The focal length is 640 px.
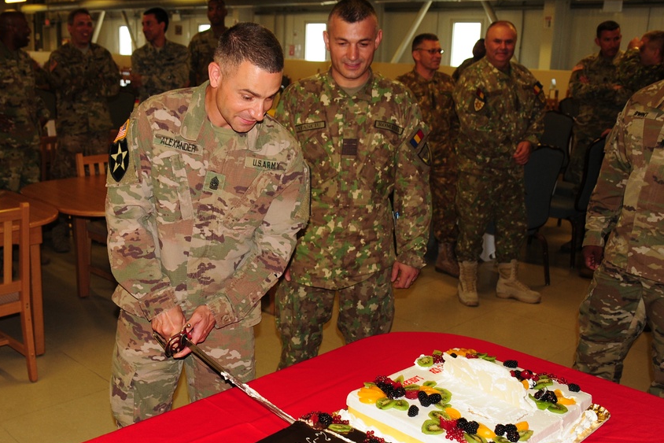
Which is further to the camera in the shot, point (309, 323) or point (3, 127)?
point (3, 127)

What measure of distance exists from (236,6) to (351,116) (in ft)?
37.9

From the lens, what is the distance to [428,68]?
202 inches

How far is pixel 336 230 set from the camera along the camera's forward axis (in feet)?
7.98

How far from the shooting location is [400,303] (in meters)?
4.60

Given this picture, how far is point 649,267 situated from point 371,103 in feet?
3.83

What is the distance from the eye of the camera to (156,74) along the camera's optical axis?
634 centimetres

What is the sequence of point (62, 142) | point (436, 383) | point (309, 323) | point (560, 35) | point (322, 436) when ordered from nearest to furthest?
1. point (322, 436)
2. point (436, 383)
3. point (309, 323)
4. point (62, 142)
5. point (560, 35)

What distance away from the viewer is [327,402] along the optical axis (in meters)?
1.59

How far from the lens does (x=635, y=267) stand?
2.35 meters

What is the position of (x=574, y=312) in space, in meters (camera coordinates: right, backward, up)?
(1.69, -4.49, -0.64)

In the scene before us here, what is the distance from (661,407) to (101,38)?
21.3m

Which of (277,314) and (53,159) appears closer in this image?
(277,314)

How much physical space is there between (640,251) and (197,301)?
1.59 m

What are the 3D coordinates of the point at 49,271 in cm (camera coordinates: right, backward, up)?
(-220, -504, -39)

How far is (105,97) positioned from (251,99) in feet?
14.7

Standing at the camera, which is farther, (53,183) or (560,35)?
(560,35)

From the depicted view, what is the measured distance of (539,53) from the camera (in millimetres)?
12036

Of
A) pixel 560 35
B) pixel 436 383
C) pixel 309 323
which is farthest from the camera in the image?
pixel 560 35

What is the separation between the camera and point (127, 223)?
1.77m

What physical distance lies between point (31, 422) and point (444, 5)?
12.0 m

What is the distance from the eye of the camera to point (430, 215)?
8.18 ft

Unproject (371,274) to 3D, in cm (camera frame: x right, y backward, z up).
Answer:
(15, -247, -20)
